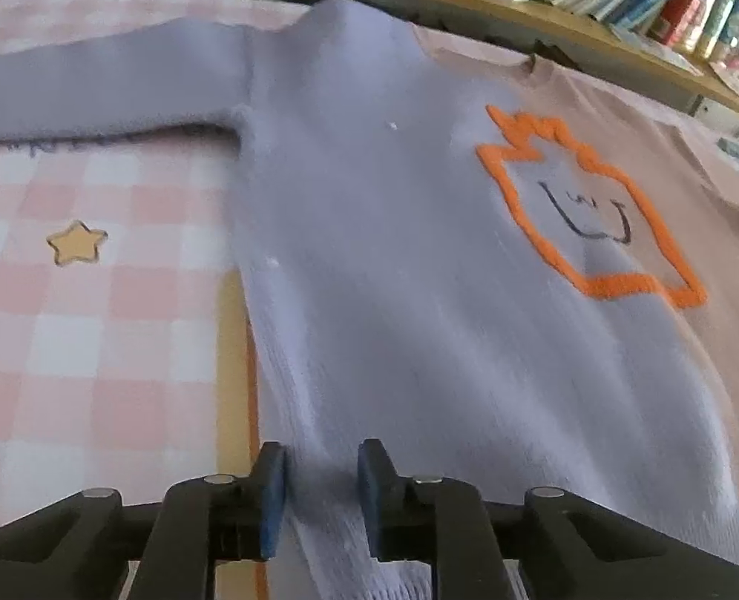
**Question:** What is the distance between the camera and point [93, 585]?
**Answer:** 6.5 cm

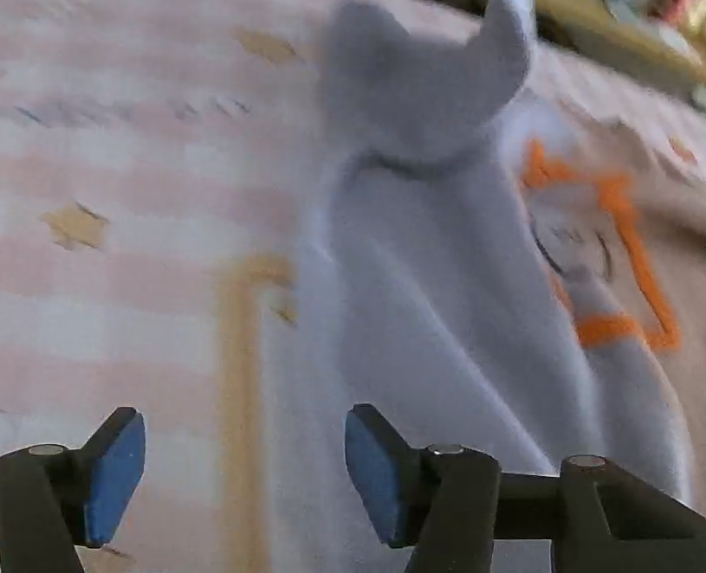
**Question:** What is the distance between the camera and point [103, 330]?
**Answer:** 23.0 cm

